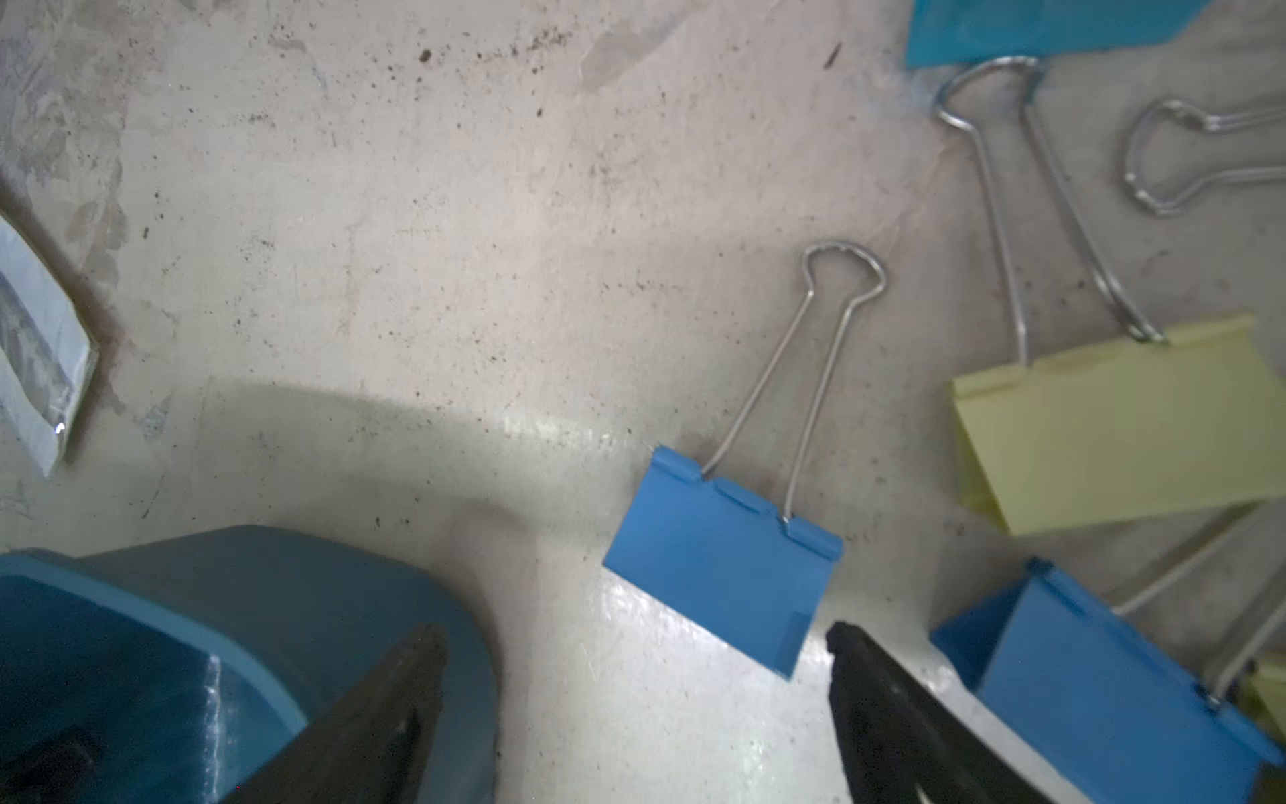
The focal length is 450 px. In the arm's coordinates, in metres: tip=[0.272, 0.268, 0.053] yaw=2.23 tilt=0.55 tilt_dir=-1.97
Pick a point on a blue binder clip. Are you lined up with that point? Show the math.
Blue binder clip: pixel (734, 562)
Where the gripper would land: (658, 617)
Gap right in the picture ~ 0.018 m
Gap up in the picture ~ 0.014 m
Picture right, in the arm's axes = (cos(yaw), sin(yaw)) = (cos(2.23), sin(2.23)) = (-0.612, 0.790)
Picture up, in the arm's axes = (-sin(yaw), cos(yaw)) = (-0.790, -0.612)
Move = gap right * picture right + gap up * picture up = 0.018 * (-0.612, 0.790) + 0.014 * (-0.790, -0.612) = (-0.022, 0.006) m
Target = tip + move = (0.272, 0.268) + (-0.022, 0.006) = (0.250, 0.274) m
Length of the move = sqrt((-0.022)**2 + 0.006**2) = 0.023 m
Lined up (within 0.02 m)? 0.023 >= 0.02, so no
